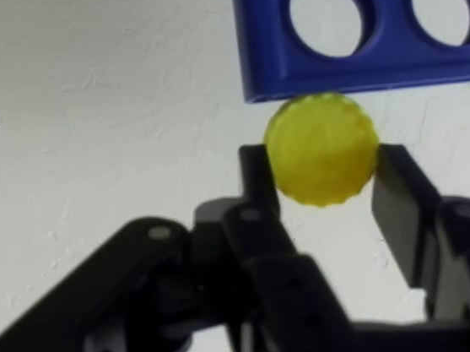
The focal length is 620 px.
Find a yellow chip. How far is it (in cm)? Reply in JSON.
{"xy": [321, 138], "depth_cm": 16.2}
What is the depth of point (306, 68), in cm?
16.5
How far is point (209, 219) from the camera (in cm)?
13.3
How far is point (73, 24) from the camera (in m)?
0.360
